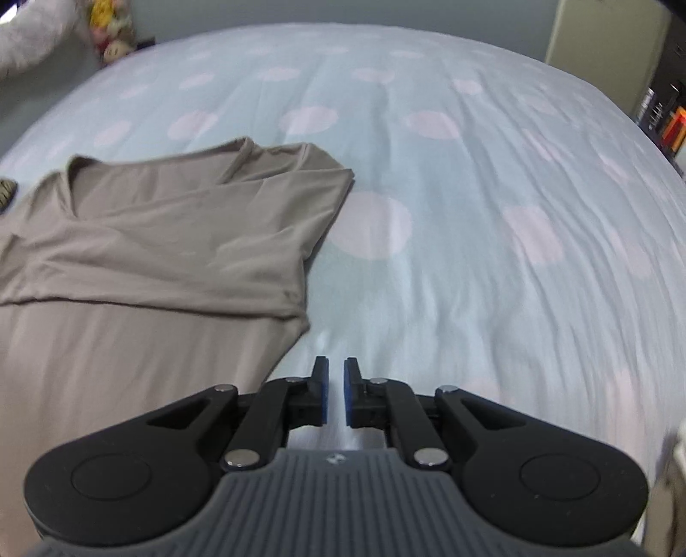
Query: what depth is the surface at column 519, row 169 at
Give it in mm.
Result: 287 mm
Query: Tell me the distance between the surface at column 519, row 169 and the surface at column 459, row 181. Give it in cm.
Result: 9.0 cm
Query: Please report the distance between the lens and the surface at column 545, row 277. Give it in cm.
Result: 21.6 cm
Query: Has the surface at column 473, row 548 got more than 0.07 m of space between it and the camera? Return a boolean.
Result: false
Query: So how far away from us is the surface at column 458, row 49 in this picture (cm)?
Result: 52.1 cm
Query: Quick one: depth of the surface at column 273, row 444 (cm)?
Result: 6.1 cm
